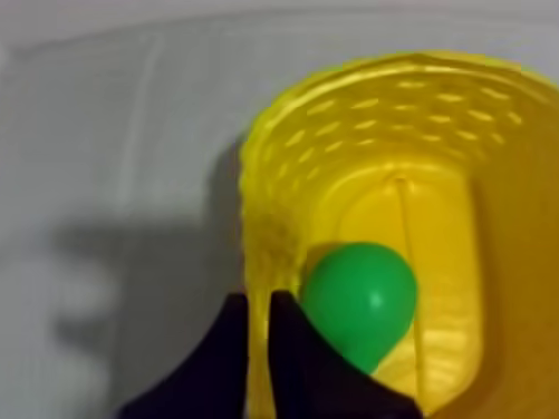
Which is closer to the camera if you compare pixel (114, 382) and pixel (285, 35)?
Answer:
Pixel (114, 382)
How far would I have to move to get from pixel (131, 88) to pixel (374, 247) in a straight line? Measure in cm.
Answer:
26.2 centimeters
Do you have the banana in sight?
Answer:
No
